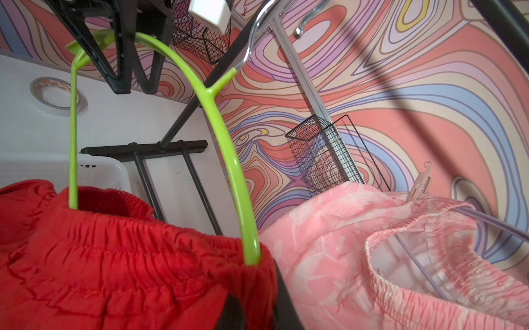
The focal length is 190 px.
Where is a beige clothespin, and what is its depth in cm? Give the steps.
Position in the image: (421, 184)
Edges: (414, 199), (432, 163)
Size in the image = √((432 - 414)² + (199 - 163)²) = 40 px
Physical size ≈ 7.0 cm
Distance from the camera = focal length × physical size / size in the image = 190 × 7.0 / 40 = 33.2 cm
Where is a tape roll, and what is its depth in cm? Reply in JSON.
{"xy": [43, 86], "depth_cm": 46.0}
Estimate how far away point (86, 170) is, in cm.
39.5
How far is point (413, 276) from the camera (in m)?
0.246
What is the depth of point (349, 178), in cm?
52.3
